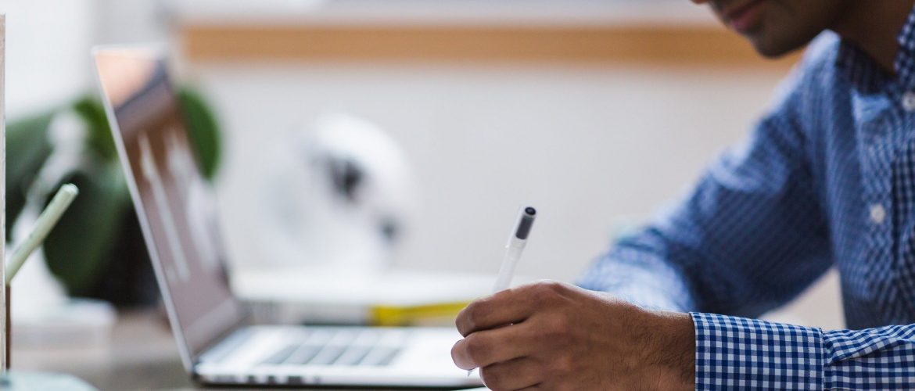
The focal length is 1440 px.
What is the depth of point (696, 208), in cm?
156.3
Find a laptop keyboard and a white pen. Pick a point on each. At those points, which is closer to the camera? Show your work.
Laptop keyboard: pixel (339, 348), depth: about 132.9 cm
White pen: pixel (514, 250), depth: about 109.8 cm
Comparison: 109.8 < 132.9
Closer: white pen
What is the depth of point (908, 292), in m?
1.321
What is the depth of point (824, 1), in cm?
139.8
